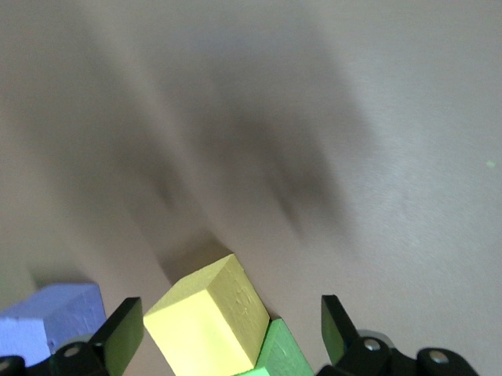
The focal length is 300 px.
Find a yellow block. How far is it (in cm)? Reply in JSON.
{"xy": [208, 325], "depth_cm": 19.8}
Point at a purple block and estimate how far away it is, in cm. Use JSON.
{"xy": [61, 312], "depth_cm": 24.7}
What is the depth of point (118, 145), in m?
0.249
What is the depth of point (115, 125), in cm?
24.6
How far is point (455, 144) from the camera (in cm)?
19.1
